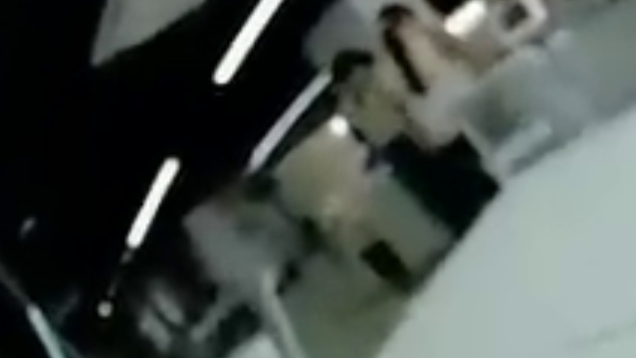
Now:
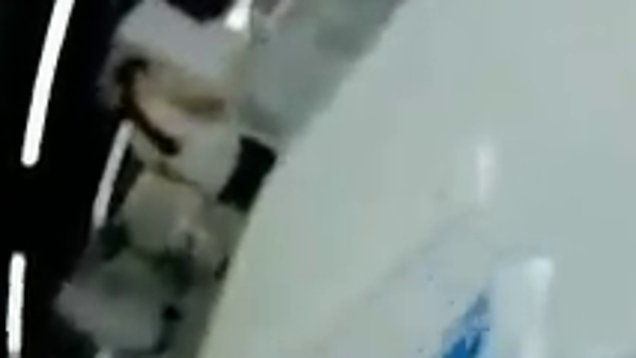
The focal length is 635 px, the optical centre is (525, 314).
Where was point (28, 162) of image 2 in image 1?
[218, 80]
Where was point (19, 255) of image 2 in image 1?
[174, 161]
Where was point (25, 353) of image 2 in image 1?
[139, 251]
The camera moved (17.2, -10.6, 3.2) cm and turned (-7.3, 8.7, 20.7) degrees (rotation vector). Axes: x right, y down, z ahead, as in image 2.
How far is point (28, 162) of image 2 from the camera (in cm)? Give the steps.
Same point in image 1: (218, 80)
Lens distortion: too large to triangulate
Depth by eye: about 370.0 cm
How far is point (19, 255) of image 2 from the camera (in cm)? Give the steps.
Same point in image 1: (174, 161)
Lens distortion: too large to triangulate
Depth by eye: about 382.5 cm
